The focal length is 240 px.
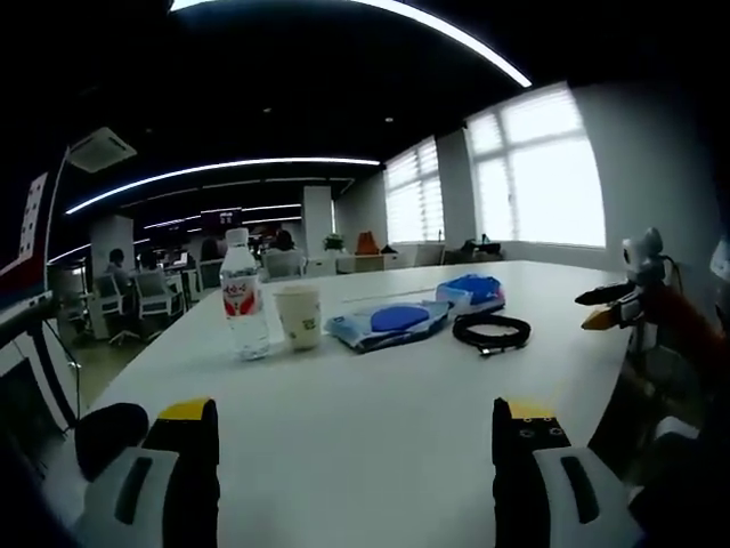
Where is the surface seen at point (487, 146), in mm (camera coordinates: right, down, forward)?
(1678, -1905, 2461)

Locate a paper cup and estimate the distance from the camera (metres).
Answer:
(301, 317), 0.314 metres

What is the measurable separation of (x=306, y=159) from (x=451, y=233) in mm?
3047

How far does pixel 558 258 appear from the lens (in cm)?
182.0

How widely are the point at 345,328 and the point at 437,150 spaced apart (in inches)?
161.50

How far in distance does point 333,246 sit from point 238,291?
161.44 inches

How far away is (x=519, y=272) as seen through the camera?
39.31 inches

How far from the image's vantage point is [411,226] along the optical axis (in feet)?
14.98

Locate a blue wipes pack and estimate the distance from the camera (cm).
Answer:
(388, 323), 37.2 cm

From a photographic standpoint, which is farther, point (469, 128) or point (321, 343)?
point (469, 128)

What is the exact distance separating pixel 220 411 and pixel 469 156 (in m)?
3.70

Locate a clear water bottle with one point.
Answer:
[243, 299]

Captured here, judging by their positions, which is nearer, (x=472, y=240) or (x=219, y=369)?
(x=219, y=369)

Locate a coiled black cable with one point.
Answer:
(492, 332)

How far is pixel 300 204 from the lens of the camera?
233.64 inches

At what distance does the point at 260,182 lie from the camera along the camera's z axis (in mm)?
5168

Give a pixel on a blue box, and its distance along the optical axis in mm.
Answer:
(475, 292), 427 mm

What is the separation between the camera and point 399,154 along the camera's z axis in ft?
14.77

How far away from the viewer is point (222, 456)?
12.9 cm

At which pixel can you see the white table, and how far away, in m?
[376, 411], 0.195 m

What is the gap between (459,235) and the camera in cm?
334.4

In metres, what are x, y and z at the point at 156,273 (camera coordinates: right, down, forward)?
(-2.443, -0.209, 2.134)

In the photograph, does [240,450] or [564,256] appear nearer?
[240,450]
